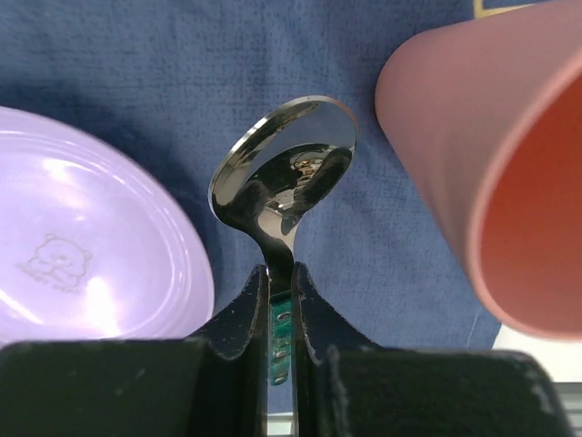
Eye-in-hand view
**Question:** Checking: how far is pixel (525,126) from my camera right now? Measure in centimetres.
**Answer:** About 6.5 cm.

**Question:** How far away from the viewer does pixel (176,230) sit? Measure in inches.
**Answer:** About 7.7 in.

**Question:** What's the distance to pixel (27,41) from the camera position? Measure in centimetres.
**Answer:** About 16.0 cm.

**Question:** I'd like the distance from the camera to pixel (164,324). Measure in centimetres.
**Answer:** About 24.5 cm.

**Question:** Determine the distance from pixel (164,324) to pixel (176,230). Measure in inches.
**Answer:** About 3.4 in.

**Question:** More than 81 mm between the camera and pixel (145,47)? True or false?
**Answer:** True.

